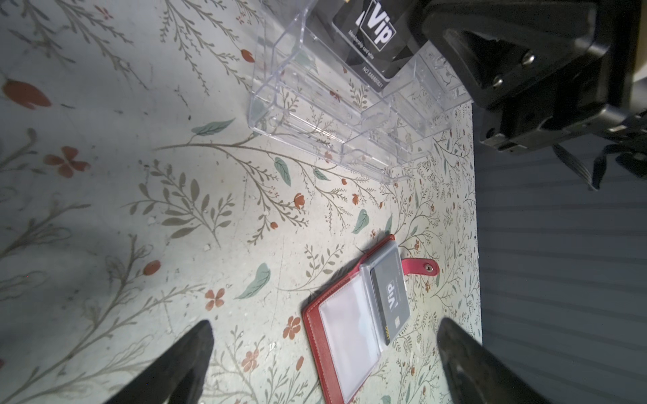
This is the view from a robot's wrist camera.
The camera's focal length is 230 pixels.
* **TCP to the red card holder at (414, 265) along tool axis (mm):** 167
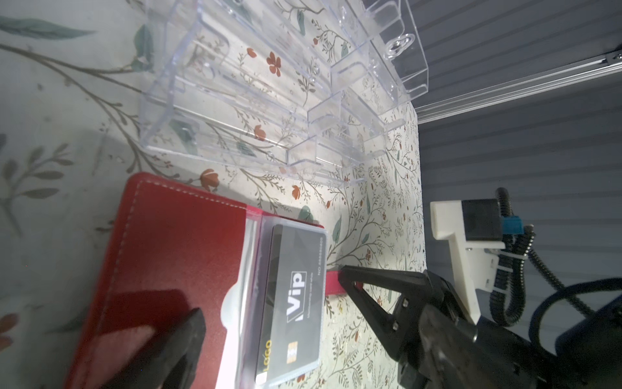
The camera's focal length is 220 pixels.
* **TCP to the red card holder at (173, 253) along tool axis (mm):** 8
